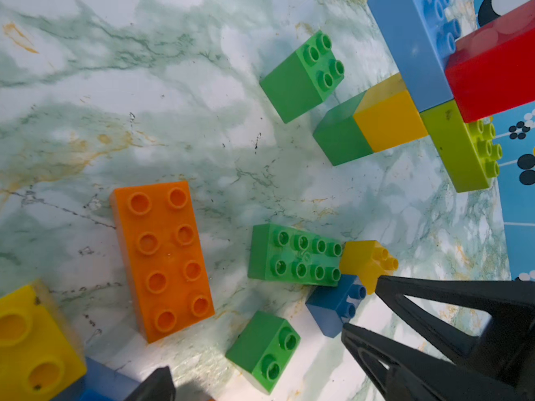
Operator: I'm about to grab the green square brick near x=265, y=345. How wide is it in cm? Leave out the unit.
Robot: 3.1
Operator: Camera-to-green square brick near x=265, y=345 range in cm? Leave out the unit.
Robot: 14.5
